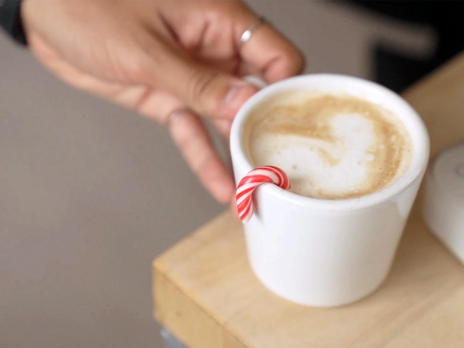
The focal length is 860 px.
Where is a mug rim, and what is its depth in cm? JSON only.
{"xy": [340, 203], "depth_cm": 32.6}
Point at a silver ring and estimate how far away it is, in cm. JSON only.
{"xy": [249, 32], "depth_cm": 46.0}
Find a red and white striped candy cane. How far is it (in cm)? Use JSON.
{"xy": [253, 183], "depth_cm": 33.0}
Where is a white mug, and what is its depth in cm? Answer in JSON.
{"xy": [328, 226], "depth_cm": 33.2}
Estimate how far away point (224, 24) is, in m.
0.466
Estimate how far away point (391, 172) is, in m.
0.352
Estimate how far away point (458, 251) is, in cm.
38.6
